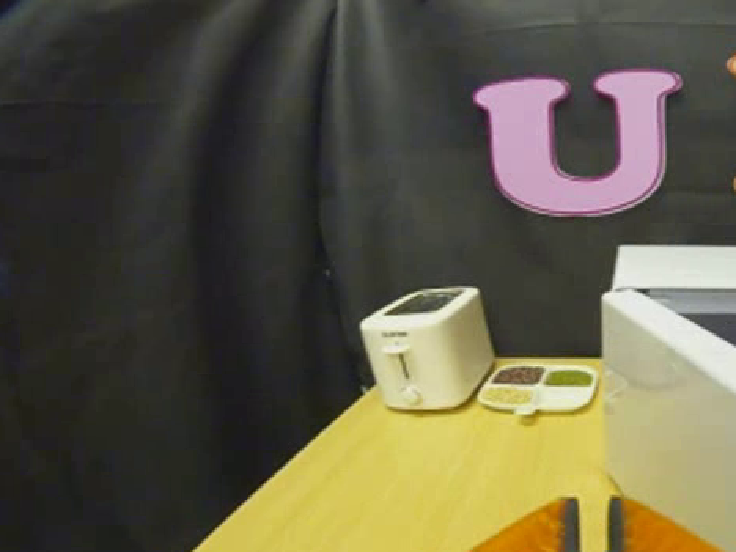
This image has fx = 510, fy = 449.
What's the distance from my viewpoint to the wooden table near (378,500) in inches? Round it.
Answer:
18
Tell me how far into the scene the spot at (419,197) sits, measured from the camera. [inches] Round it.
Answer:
32
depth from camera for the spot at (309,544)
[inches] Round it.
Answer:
16
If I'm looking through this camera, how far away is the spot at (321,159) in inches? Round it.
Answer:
34
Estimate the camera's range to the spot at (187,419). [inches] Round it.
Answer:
28
